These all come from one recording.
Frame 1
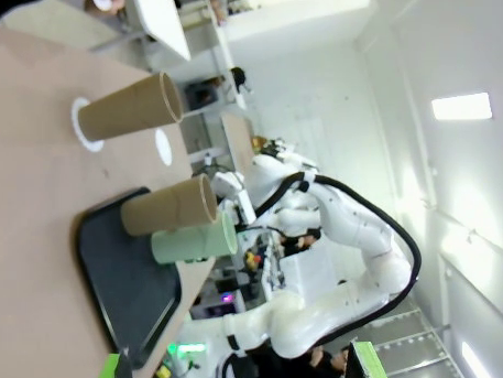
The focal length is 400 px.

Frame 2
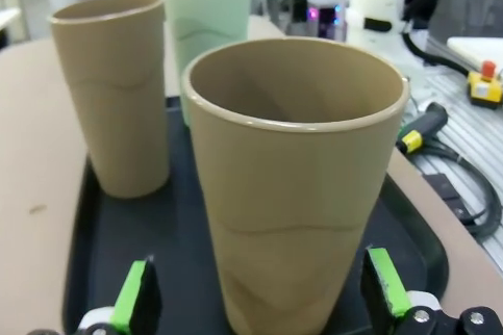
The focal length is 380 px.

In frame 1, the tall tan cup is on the left.
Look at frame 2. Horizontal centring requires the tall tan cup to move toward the left.
